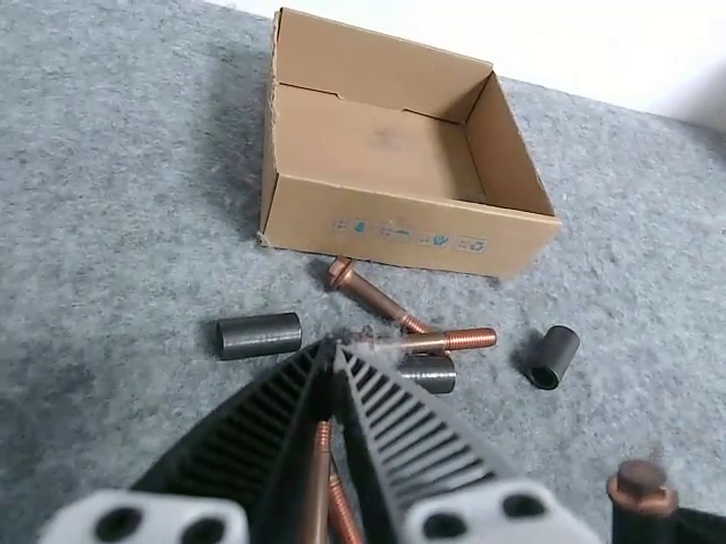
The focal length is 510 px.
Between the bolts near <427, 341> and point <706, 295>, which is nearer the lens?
The bolts near <427, 341>
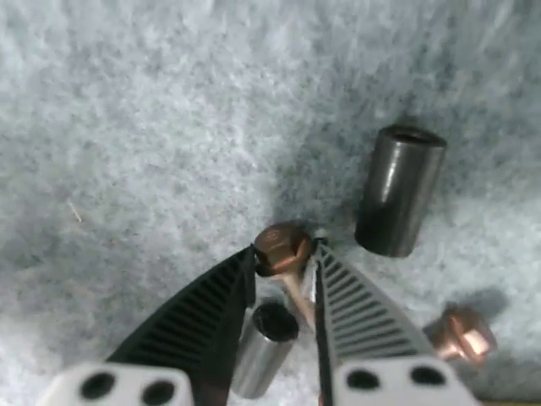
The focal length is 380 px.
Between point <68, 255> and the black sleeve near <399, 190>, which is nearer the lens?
The black sleeve near <399, 190>
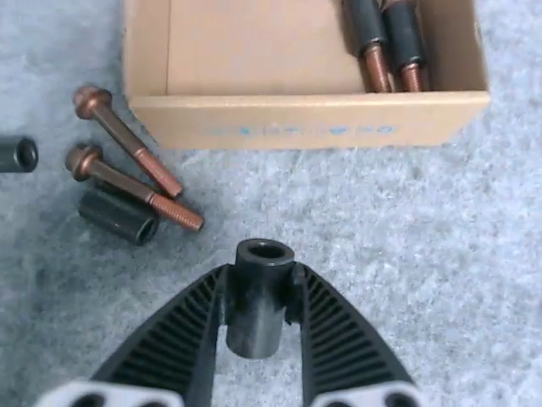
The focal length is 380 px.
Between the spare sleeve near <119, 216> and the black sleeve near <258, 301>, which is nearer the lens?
The black sleeve
